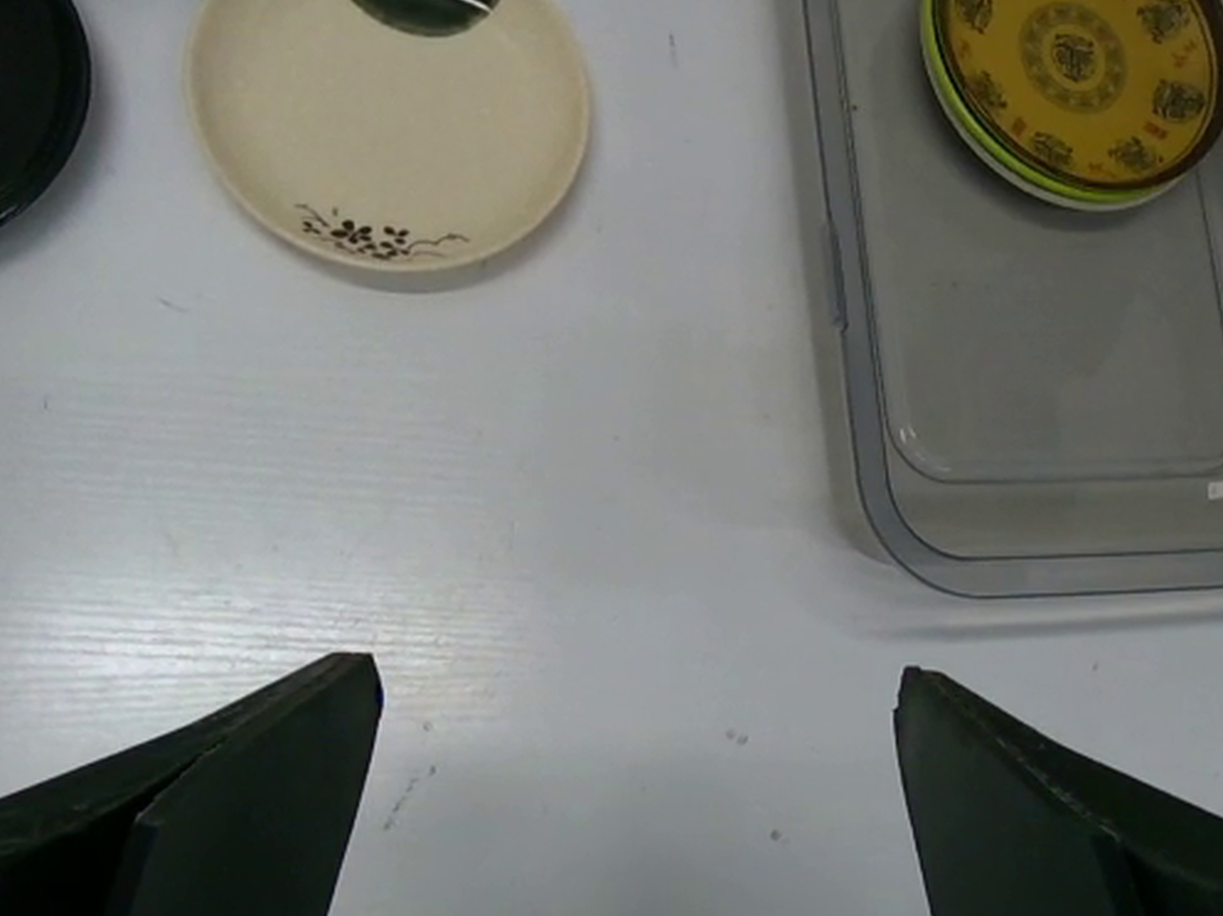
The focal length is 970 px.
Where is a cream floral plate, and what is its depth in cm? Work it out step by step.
Position in the image: (392, 124)
Opposite edges: (195, 124), (589, 124)
Size in the image = 589 - 195 = 394 px
Actual size: about 14.7 cm
Depth = focal length * actual size / size in the image = 970 * 14.7 / 394 = 36.2 cm
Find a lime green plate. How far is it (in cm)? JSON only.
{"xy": [990, 153], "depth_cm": 41.6}
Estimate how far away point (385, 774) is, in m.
0.346
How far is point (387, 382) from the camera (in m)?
0.366
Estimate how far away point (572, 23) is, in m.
0.403
